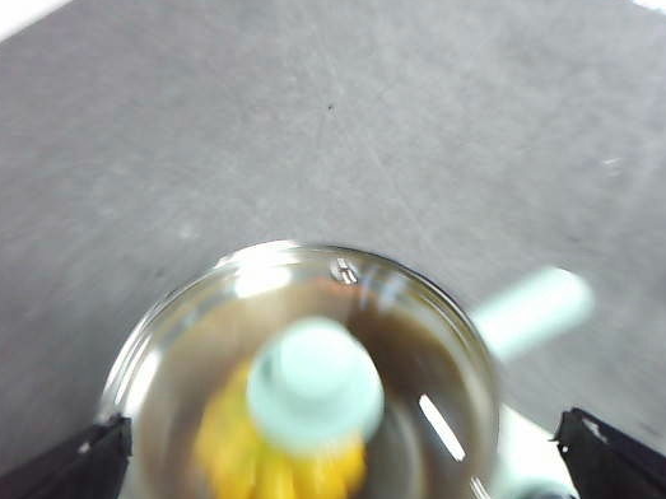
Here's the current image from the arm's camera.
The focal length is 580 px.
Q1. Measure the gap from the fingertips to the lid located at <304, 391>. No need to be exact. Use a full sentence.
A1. The separation between the fingertips and the lid located at <304, 391> measures 7 centimetres.

